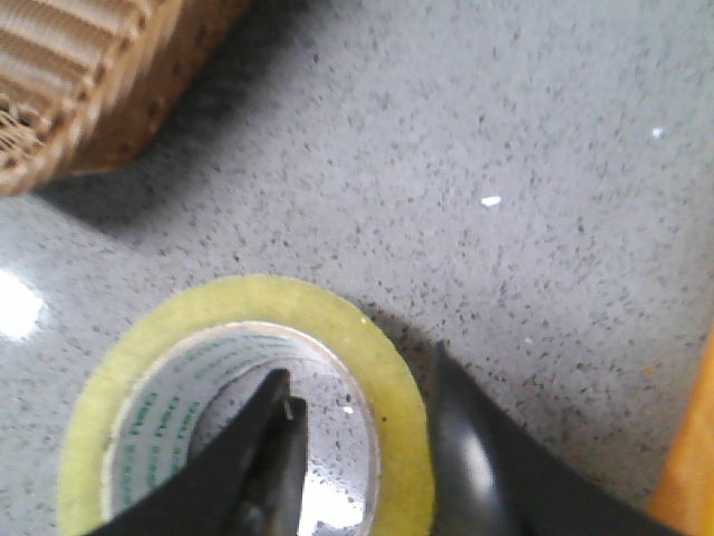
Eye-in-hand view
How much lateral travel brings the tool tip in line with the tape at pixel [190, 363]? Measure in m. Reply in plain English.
0.056 meters to the left, approximately.
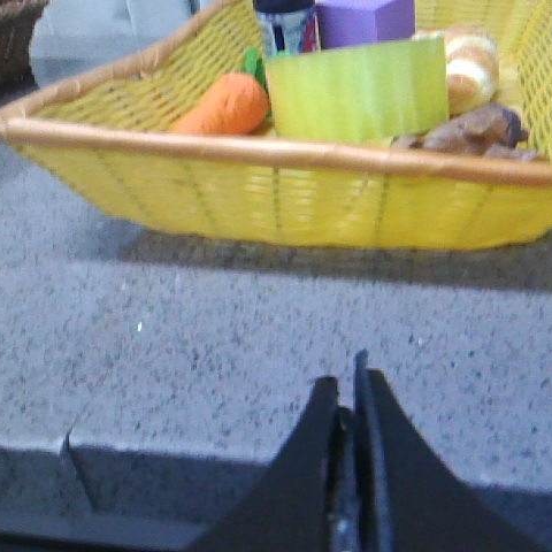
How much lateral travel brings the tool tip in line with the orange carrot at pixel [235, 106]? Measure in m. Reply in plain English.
0.073 meters to the left, approximately.
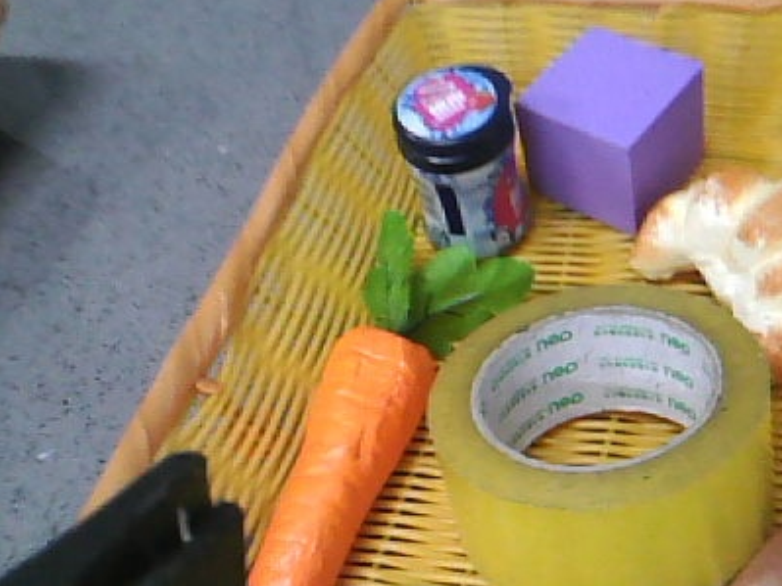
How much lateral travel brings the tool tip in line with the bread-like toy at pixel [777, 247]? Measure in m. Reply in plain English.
0.093 meters to the right, approximately.
